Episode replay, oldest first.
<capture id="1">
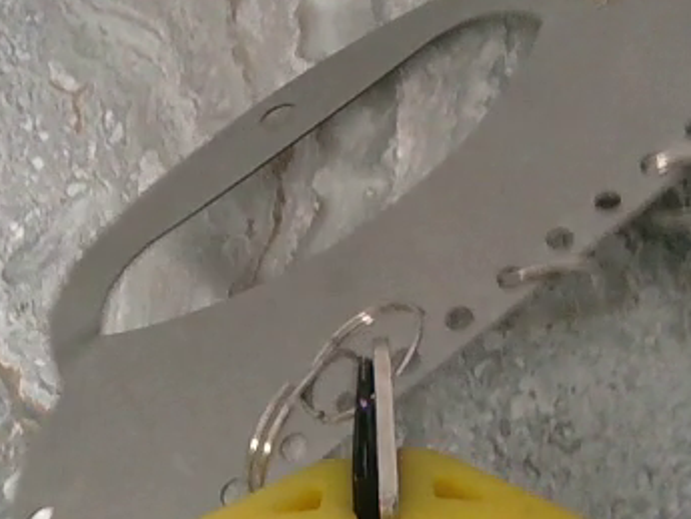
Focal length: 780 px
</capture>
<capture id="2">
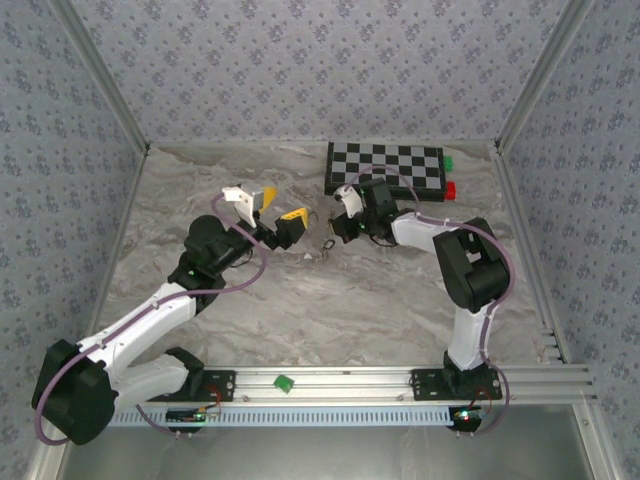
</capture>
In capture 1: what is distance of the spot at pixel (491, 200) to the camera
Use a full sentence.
The camera's distance to the spot at pixel (491, 200) comes out to 135 mm.
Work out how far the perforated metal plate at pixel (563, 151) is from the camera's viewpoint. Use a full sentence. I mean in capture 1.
From the lens, the perforated metal plate at pixel (563, 151) is about 133 mm away.
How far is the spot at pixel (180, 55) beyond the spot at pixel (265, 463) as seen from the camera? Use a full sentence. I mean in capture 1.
Relative to the camera, the spot at pixel (180, 55) is deeper than the spot at pixel (265, 463) by 67 mm.
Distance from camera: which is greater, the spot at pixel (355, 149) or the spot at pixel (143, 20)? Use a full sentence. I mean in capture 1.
Of the spot at pixel (355, 149) and the spot at pixel (143, 20), the more remote from the camera is the spot at pixel (143, 20).
